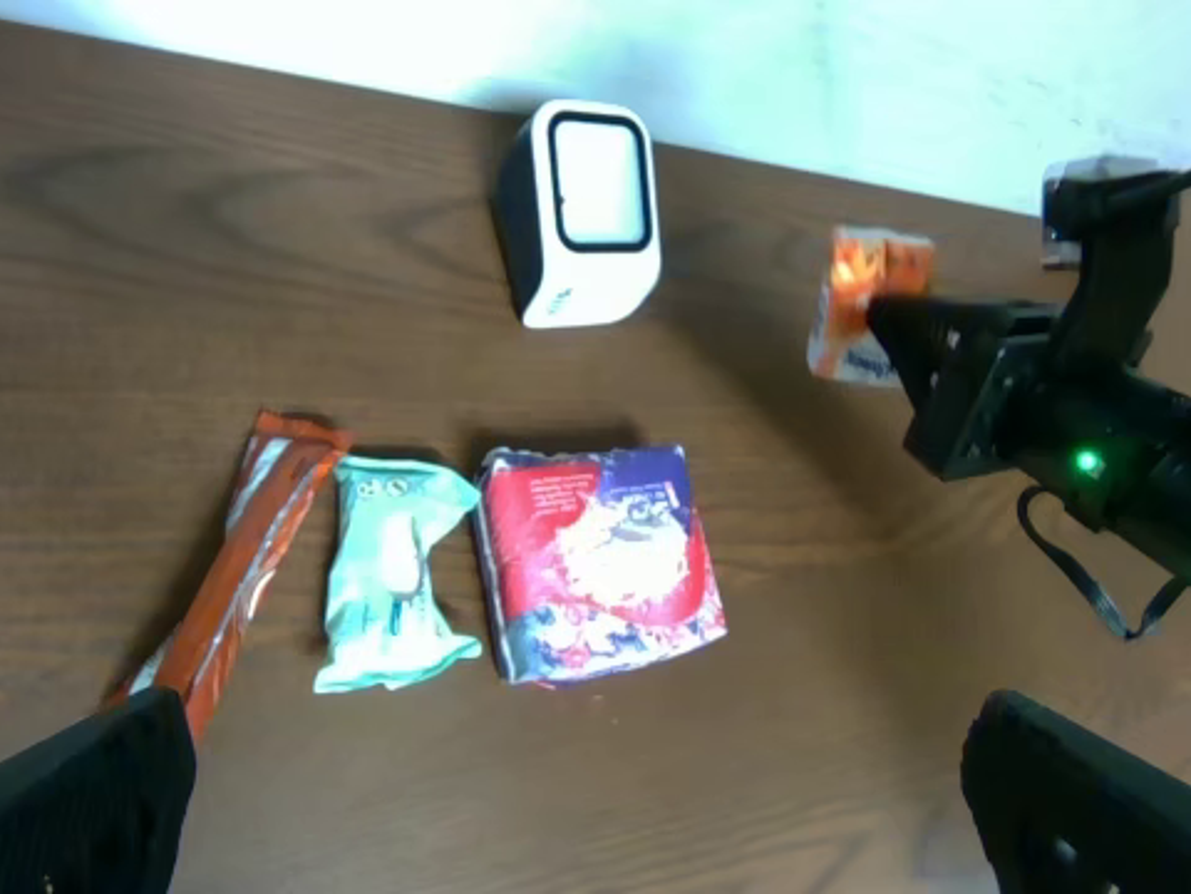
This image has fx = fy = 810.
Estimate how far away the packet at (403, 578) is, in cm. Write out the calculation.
Actual span ≈ 11.4 cm
Edge pixels: (395, 685), (413, 462)
Span in the image = √((413 - 395)² + (685 - 462)²) = 224 px
Depth = focal length × actual span / span in the image = 810 × 11.4 / 224 = 41.2 cm
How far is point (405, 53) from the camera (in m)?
0.506
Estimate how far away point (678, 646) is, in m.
0.452
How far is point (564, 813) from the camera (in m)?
0.450
